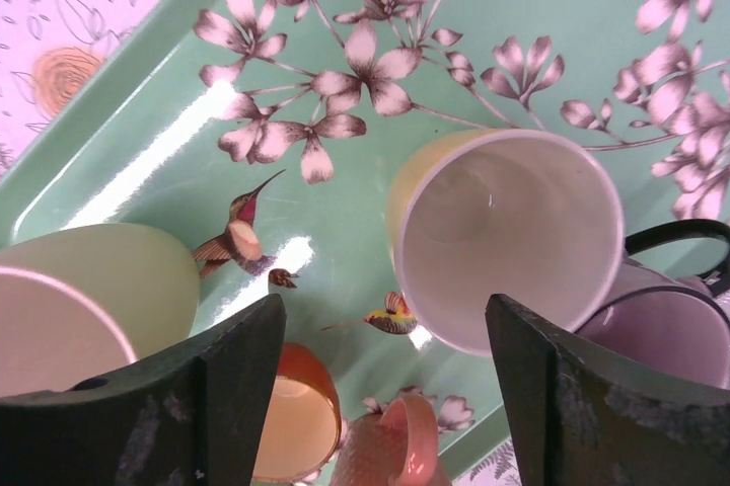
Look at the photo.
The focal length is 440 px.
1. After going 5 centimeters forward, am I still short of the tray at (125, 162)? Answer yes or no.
yes
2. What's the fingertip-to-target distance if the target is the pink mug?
12.0 centimeters
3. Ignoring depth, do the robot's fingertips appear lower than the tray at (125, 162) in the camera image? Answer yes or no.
yes
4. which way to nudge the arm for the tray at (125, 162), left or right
left
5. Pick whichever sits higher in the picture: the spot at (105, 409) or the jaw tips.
the jaw tips
